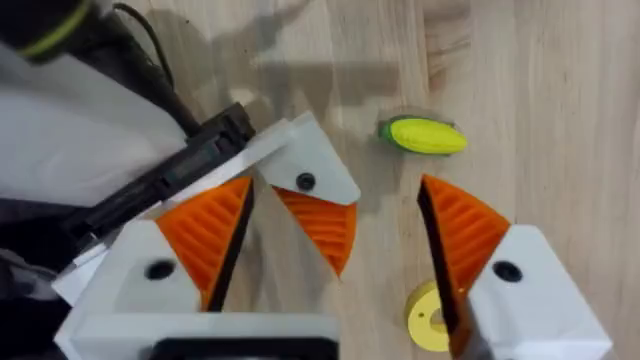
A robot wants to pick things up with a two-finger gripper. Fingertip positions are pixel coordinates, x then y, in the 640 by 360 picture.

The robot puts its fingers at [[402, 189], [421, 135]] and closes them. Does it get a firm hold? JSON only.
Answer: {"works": false, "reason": "finger_hits_object"}

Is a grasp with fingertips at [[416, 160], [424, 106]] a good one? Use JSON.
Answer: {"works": true}

